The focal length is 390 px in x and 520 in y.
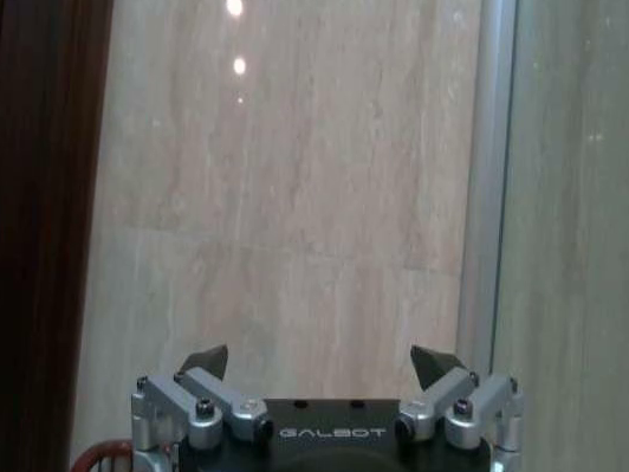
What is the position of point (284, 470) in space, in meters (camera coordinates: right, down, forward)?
(-0.009, 0.054, 0.118)

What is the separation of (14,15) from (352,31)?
0.499m

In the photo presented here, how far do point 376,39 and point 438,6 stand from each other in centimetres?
9.9

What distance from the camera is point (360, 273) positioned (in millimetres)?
526

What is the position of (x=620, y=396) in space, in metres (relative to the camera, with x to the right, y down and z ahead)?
(0.438, 0.173, 0.567)

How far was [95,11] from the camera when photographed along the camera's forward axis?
1.521 feet

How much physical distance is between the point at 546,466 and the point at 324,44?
0.536 m

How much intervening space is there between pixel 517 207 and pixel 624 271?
202mm

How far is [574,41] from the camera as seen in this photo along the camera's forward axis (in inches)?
21.74

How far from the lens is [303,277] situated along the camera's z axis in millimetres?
514

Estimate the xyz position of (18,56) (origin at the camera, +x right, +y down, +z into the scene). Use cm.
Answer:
(-43.9, -20.0, 55.0)

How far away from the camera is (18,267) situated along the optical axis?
1.802 feet

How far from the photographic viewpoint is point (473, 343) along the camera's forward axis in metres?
0.511

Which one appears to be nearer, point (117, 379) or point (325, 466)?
point (325, 466)

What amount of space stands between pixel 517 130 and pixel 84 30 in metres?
0.564

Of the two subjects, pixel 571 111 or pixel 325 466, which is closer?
pixel 325 466

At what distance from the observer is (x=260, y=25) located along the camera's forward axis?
51.2 cm

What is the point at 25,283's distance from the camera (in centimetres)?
55.0

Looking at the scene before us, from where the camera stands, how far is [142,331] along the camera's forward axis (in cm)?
48.3

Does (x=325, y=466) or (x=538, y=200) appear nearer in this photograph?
(x=325, y=466)

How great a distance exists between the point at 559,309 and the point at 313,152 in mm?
381
